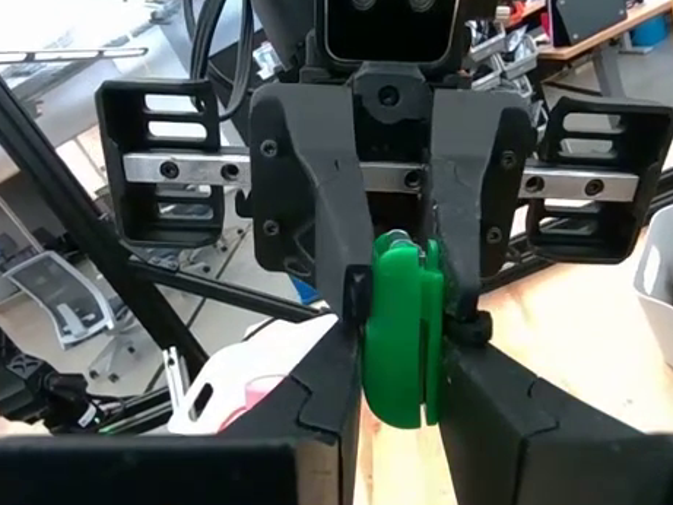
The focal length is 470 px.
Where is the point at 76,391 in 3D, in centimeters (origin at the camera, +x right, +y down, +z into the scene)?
(-39.3, 21.1, 71.8)

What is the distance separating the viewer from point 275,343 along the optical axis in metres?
0.577

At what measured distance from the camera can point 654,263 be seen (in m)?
0.393

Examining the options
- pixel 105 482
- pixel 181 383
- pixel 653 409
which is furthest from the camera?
pixel 181 383

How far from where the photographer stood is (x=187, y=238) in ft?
0.575

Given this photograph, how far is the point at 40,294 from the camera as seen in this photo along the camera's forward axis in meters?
3.368

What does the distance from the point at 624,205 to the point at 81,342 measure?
3921 millimetres

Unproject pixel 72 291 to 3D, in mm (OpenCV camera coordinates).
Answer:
(-1865, 273, 3359)

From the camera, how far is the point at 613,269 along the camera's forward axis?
0.502 meters

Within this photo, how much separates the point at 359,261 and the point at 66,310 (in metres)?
3.829

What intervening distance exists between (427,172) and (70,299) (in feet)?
12.407

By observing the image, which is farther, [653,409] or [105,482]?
[653,409]

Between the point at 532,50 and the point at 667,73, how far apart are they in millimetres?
1985

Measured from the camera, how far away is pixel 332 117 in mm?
133

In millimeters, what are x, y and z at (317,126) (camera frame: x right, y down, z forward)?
(-5, -35, 131)

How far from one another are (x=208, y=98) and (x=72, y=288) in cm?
368.8

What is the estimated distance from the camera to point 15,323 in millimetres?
4399

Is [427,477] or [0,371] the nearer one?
[427,477]

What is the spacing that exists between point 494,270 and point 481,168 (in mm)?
43

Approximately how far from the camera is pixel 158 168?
15.8 cm

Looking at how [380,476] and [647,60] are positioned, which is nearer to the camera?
[380,476]

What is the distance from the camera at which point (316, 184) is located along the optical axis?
0.382ft

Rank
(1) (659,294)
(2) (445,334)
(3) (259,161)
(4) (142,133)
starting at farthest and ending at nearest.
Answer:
(1) (659,294)
(4) (142,133)
(3) (259,161)
(2) (445,334)
